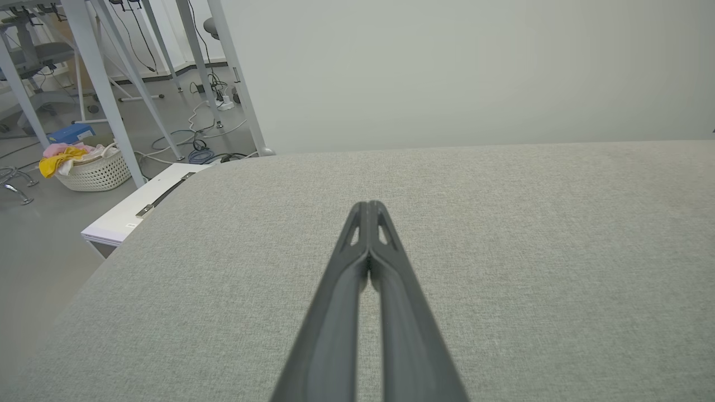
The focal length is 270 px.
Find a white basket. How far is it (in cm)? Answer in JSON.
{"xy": [98, 173], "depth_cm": 109.4}
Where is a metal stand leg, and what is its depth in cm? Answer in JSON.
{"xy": [115, 39], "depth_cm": 101.9}
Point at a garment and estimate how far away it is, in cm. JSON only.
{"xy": [73, 152], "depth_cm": 113.0}
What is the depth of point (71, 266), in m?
0.858
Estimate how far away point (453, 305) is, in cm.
23.1
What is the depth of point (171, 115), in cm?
188.1
